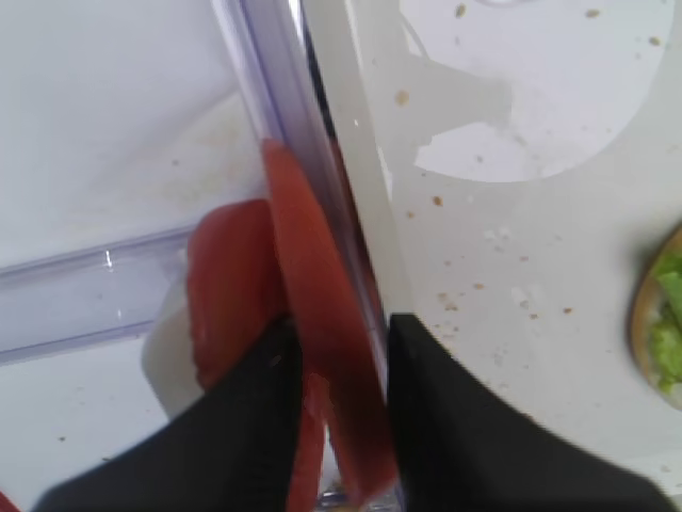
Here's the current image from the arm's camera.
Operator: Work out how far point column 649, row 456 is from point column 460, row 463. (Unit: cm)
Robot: 19cm.
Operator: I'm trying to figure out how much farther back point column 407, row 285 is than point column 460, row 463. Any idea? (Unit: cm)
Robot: 11cm.
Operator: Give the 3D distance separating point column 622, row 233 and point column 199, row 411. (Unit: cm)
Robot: 14cm.
